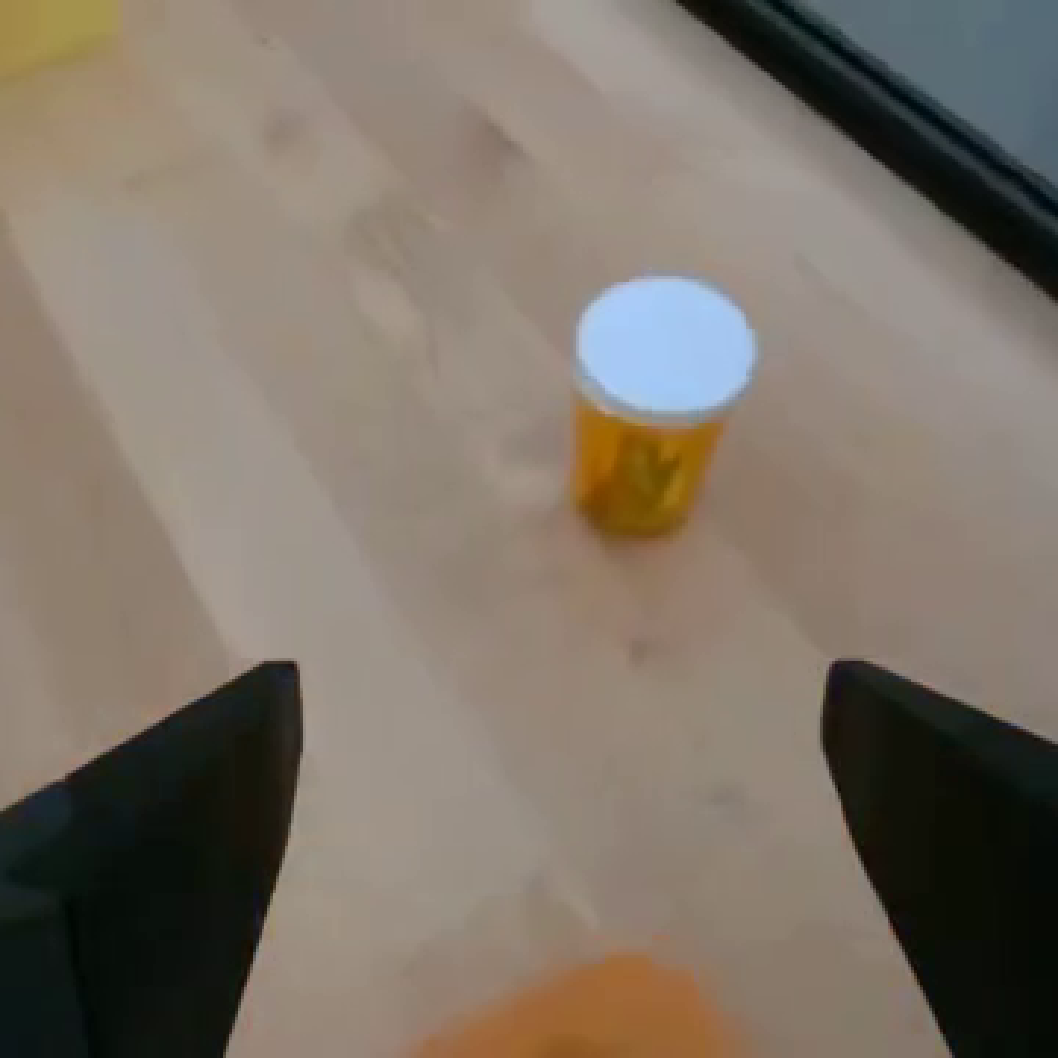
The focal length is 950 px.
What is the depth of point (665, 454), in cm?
24.3
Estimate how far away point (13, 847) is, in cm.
6.4
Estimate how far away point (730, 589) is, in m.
0.272
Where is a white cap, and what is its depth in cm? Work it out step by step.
Location: (662, 336)
Edge pixels: (577, 351), (756, 351)
Apparent size = 756 - 577 = 179 px
True size ≈ 4.4 cm
Depth = focal length × true size / apparent size = 950 × 4.4 / 179 = 23.4 cm
